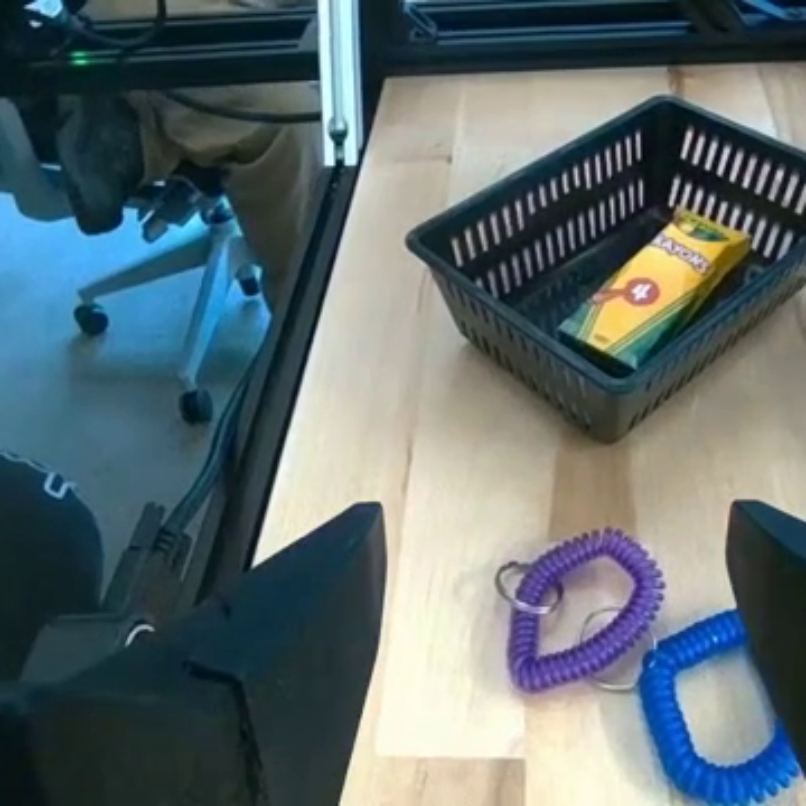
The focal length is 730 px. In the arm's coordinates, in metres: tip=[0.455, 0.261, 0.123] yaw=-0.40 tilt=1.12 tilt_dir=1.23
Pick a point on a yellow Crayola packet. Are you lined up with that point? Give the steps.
Yellow Crayola packet: pixel (659, 287)
Spot straight below the gripper: (596, 777)
Gap right in the picture ≈ 0.043 m
Gap up in the picture ≈ 0.182 m
Picture right, in the arm's axes = (cos(yaw), sin(yaw)) = (cos(-0.40), sin(-0.40)) = (0.921, -0.389)
Picture up, in the arm's axes = (-sin(yaw), cos(yaw)) = (0.389, 0.921)
Move = gap right · picture right + gap up · picture up = 0.043 · (0.921, -0.389) + 0.182 · (0.389, 0.921) = (0.110, 0.151) m
Target = tip + move = (0.455, 0.261) + (0.110, 0.151) = (0.565, 0.412) m
Length of the move = √(0.110² + 0.151²) = 0.187 m
Lined up (within 0.02 m)? 0.187 ≥ 0.02, so no
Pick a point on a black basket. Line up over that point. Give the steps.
Black basket: pixel (529, 245)
Spot straight below the gripper: (596, 777)
Gap right in the picture ≈ -0.010 m
Gap up in the picture ≈ 0.204 m
Picture right, in the arm's axes = (cos(yaw), sin(yaw)) = (cos(-0.40), sin(-0.40)) = (0.921, -0.389)
Picture up, in the arm's axes = (-sin(yaw), cos(yaw)) = (0.389, 0.921)
Move = gap right · picture right + gap up · picture up = -0.010 · (0.921, -0.389) + 0.204 · (0.389, 0.921) = (0.070, 0.192) m
Target = tip + move = (0.455, 0.261) + (0.070, 0.192) = (0.525, 0.453) m
Length of the move = √(0.070² + 0.192²) = 0.204 m
Already lined up (within 0.02 m)? 0.204 ≥ 0.02, so no
